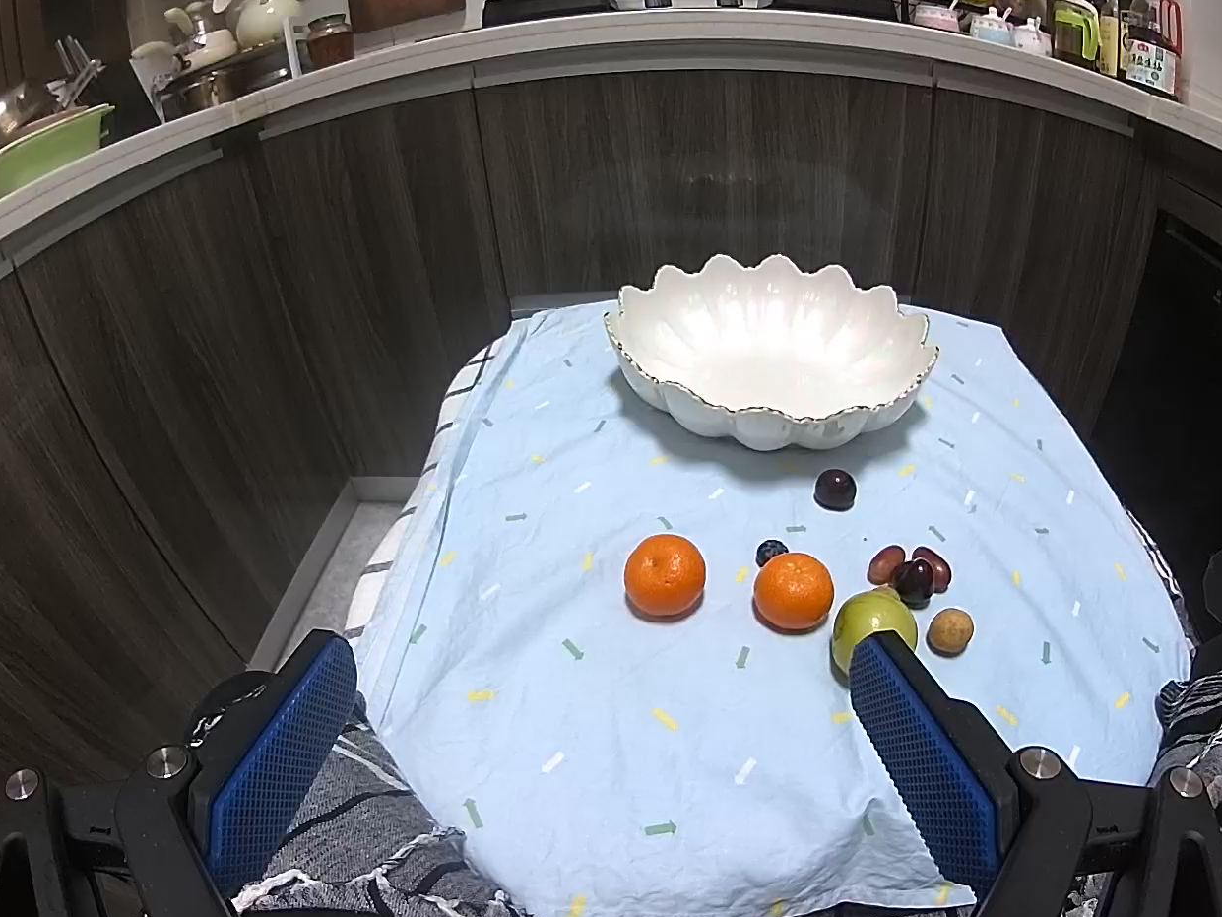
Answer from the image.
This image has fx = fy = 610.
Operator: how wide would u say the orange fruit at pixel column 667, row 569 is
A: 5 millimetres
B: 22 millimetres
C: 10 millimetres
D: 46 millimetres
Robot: D: 46 millimetres
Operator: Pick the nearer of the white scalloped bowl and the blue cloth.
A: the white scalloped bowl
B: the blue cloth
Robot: B: the blue cloth
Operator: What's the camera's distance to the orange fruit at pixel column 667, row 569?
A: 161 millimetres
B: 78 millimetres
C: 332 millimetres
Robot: C: 332 millimetres
